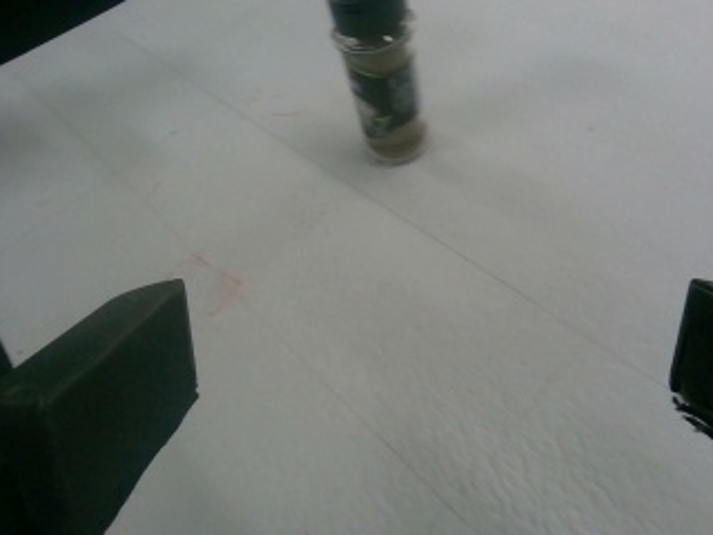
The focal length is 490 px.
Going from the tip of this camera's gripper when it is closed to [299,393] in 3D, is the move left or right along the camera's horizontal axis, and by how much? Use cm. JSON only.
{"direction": "left", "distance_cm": 4.1}

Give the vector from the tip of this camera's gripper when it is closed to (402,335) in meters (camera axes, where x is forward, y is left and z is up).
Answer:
(0.115, -0.006, -0.025)

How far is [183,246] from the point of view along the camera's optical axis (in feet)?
0.958

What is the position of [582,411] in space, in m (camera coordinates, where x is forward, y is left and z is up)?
(0.190, -0.091, -0.058)

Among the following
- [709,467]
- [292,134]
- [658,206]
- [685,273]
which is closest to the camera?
[709,467]

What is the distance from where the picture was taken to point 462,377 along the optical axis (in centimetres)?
20.9

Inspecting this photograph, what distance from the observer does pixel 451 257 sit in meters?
0.246

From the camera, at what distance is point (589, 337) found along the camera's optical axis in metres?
0.206

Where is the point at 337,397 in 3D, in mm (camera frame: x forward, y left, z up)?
(217, 8, -58)

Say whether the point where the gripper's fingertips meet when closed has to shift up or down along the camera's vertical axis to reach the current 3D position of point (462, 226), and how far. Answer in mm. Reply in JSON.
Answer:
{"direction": "up", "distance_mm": 28}

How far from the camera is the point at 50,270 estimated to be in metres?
0.305

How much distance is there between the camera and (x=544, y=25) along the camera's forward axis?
1.119 feet

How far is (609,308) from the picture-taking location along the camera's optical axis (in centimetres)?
21.2

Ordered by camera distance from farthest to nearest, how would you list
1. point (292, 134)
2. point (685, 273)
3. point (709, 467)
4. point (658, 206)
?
point (292, 134)
point (658, 206)
point (685, 273)
point (709, 467)

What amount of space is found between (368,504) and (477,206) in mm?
158

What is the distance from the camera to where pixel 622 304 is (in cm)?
21.1

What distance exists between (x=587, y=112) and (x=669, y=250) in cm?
10.7

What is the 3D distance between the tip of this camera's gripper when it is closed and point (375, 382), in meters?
0.115

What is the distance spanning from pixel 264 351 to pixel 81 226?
170mm

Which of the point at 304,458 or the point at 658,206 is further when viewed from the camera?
the point at 658,206

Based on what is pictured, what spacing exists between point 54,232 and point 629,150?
0.356 meters

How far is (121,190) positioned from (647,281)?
0.321m

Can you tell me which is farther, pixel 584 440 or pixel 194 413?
pixel 194 413

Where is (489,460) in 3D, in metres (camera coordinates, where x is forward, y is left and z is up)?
(0.188, -0.052, -0.076)

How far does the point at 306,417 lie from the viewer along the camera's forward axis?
215 mm

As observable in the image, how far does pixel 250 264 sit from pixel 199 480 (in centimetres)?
11.2
